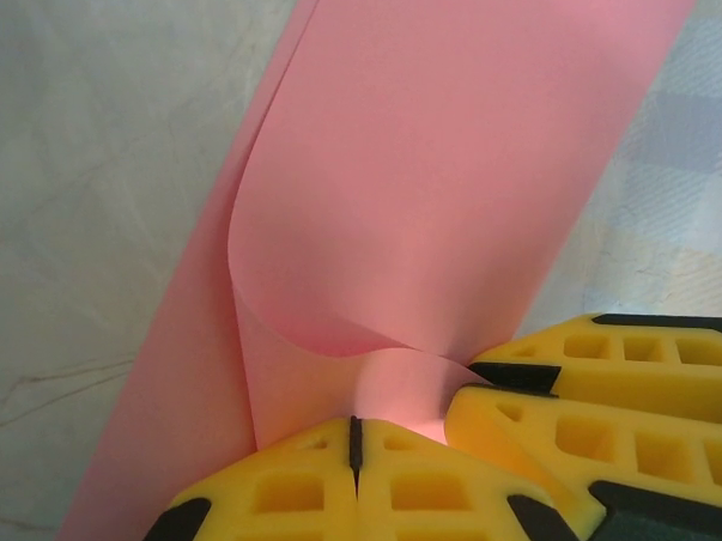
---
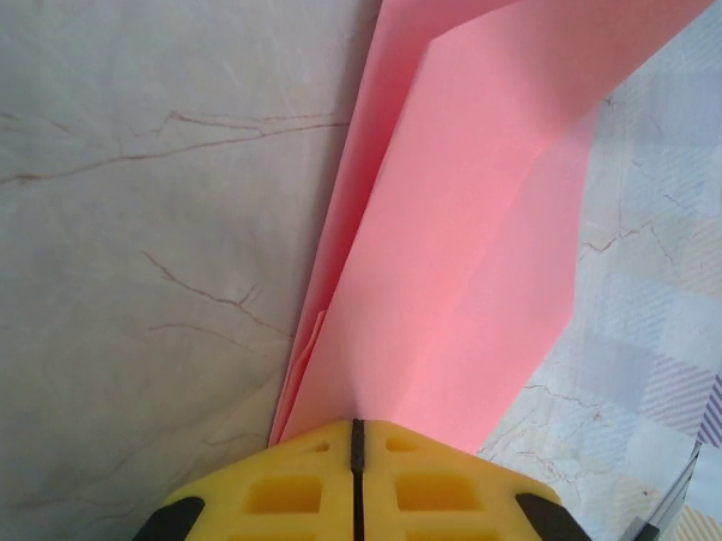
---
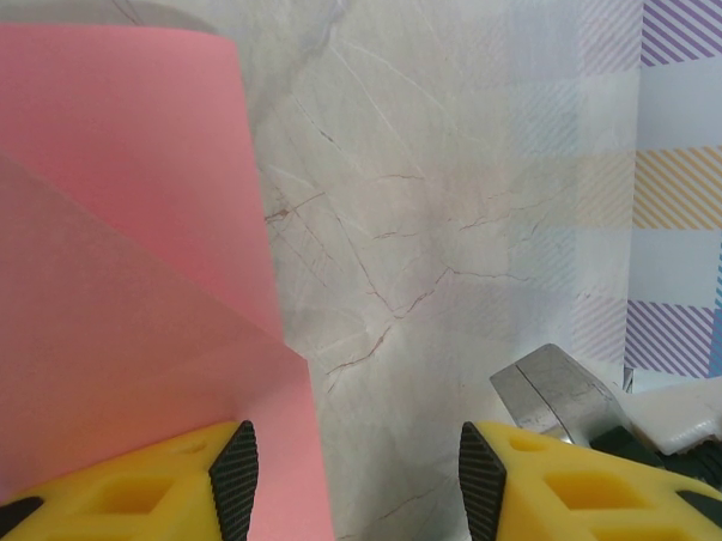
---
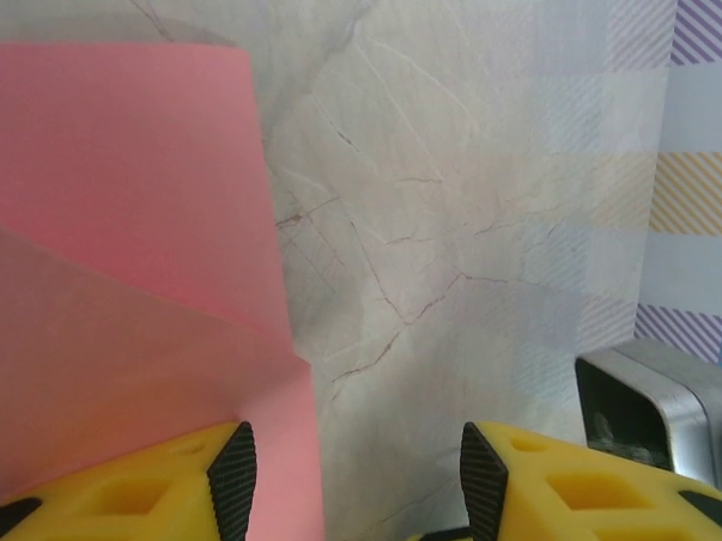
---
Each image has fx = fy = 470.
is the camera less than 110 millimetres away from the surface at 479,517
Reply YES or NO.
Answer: YES.
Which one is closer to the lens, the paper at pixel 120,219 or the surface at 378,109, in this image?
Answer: The paper at pixel 120,219.
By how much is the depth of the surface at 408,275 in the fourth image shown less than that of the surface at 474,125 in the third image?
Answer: 38 millimetres.
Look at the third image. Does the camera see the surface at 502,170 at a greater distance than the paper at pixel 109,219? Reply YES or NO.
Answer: YES.
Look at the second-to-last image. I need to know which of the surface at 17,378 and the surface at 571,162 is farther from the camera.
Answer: The surface at 571,162.
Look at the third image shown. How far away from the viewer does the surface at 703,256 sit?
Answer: ~513 millimetres.
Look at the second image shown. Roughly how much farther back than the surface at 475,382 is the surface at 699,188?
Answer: ~127 millimetres.
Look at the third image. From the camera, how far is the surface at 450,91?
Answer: ~162 millimetres.
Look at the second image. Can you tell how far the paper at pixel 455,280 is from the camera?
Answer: ~102 millimetres.
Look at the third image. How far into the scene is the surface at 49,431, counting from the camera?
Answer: ~71 millimetres.
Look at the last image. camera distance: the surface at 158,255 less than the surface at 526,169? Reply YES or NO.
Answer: YES.
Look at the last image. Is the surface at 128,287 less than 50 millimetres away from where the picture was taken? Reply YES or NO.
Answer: NO.
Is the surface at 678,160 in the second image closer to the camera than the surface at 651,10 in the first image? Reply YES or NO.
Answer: NO.
